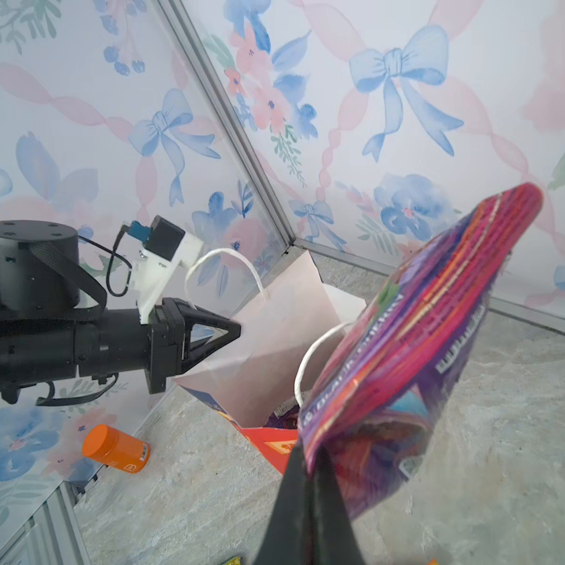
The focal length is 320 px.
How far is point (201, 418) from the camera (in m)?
0.63
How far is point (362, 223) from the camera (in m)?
0.69
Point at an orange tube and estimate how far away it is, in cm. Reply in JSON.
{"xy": [113, 448], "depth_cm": 55.7}
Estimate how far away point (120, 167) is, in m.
0.58
